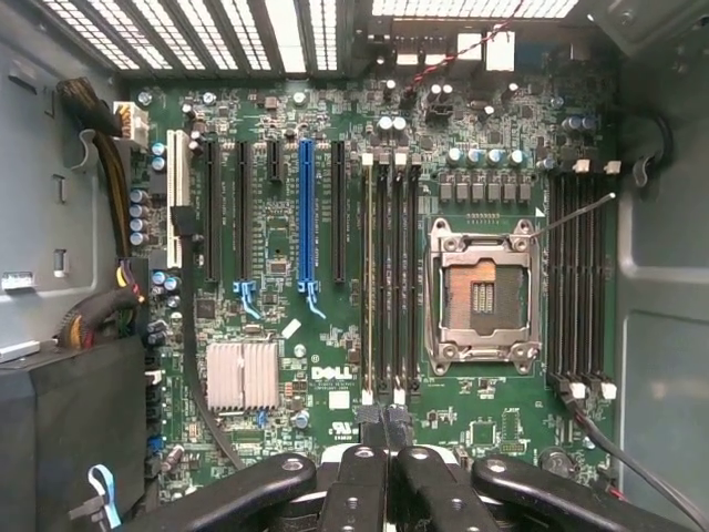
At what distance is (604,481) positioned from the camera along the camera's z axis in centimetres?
29.4

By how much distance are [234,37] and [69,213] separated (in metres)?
0.131

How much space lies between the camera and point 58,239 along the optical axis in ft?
0.740

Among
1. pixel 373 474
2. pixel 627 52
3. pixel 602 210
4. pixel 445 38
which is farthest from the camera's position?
pixel 602 210

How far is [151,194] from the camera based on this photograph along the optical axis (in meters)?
0.285

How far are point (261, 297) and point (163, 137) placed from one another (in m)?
0.123

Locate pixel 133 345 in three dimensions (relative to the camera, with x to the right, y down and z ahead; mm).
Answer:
(-128, 43, 253)

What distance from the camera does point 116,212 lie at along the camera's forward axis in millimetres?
275

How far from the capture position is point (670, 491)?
0.218 metres

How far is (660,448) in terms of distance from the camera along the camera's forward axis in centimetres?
25.8

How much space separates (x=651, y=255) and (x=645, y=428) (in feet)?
0.355

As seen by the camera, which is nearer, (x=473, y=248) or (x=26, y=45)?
(x=26, y=45)

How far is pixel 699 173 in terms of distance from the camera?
0.233m

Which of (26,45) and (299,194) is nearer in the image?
(26,45)

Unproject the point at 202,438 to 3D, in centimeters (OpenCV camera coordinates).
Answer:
(-10.1, 11.1, 28.9)

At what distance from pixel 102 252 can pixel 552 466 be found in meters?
0.323

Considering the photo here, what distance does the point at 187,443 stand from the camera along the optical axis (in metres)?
0.290

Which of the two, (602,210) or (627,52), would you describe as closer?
(627,52)

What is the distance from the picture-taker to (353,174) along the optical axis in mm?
288

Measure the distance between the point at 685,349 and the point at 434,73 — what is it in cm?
22.2

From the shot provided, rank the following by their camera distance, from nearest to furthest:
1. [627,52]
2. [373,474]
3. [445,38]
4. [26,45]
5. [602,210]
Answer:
[373,474]
[26,45]
[627,52]
[445,38]
[602,210]

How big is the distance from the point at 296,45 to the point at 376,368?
20.2 cm

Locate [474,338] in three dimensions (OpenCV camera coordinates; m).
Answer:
(0.080, 0.044, 0.287)
